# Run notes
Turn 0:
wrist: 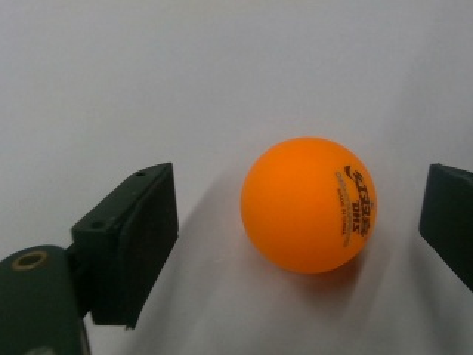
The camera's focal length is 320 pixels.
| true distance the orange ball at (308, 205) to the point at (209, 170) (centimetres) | 5.7 |
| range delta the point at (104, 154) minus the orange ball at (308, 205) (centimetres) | 5.3 |
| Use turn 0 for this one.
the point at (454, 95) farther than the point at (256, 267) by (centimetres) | 4.0 |
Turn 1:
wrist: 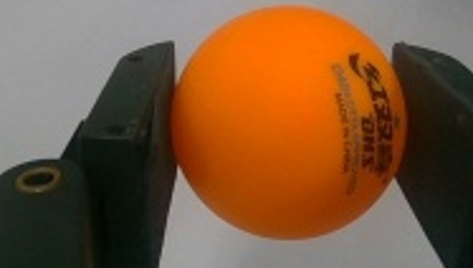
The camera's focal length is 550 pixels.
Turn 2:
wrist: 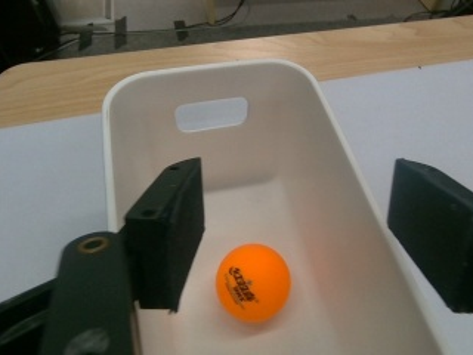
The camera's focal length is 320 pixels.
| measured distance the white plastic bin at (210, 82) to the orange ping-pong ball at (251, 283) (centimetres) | 10.6 |
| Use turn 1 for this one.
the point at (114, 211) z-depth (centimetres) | 7.7 |
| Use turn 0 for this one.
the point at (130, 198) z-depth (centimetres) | 7.4 |
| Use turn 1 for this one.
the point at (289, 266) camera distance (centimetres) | 19.8 |
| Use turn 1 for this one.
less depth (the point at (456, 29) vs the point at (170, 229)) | point at (170, 229) |
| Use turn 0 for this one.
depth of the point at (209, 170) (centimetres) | 12.6 |
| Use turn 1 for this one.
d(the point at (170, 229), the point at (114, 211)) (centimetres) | 12.3 |
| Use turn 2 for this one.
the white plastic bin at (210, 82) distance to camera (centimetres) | 16.4 |
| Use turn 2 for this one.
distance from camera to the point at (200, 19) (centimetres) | 153.6 |
